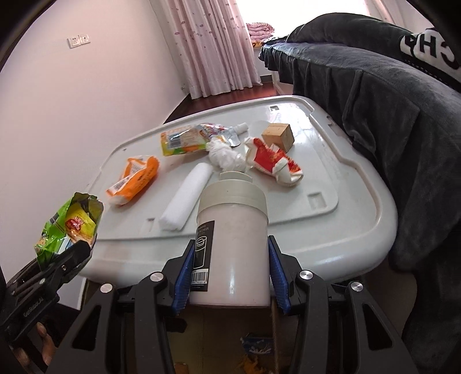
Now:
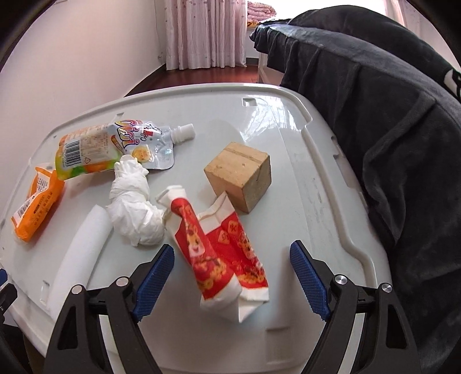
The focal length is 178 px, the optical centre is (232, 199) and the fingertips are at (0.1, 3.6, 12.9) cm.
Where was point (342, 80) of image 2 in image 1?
[324, 80]
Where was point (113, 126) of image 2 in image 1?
[200, 125]
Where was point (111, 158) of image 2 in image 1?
[200, 143]
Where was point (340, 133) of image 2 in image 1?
[333, 113]
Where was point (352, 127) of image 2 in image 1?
[338, 108]
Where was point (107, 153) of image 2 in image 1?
[198, 140]
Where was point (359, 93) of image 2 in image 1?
[335, 86]
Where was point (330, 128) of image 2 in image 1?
[326, 112]
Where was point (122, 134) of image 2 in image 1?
[206, 129]
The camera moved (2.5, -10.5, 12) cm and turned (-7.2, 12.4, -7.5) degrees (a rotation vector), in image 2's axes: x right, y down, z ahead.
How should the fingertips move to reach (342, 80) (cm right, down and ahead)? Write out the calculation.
Same point in image 1: (324, 80)
Lens distortion: too large to triangulate
Depth ≈ 15.8 cm
Right of the camera ≈ 14.3 cm
Down from the camera ≈ -15.6 cm
From the fingertips = (right, down, depth) - fingertips = (14.3, -15.6, 15.8) - (0.1, 3.6, 12.9) = (14.2, -19.2, 2.9) cm
Would the fingertips close on that exact spot? no
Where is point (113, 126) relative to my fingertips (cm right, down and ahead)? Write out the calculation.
Same point in image 1: (200, 125)
Lens distortion: too large to triangulate
Depth ≈ 14.4 cm
Right of the camera ≈ -12.5 cm
Down from the camera ≈ -7.7 cm
From the fingertips = (right, down, depth) - fingertips = (-12.5, -7.7, 14.4) - (0.1, 3.6, 12.9) = (-12.6, -11.3, 1.5) cm
Would the fingertips close on that exact spot? no
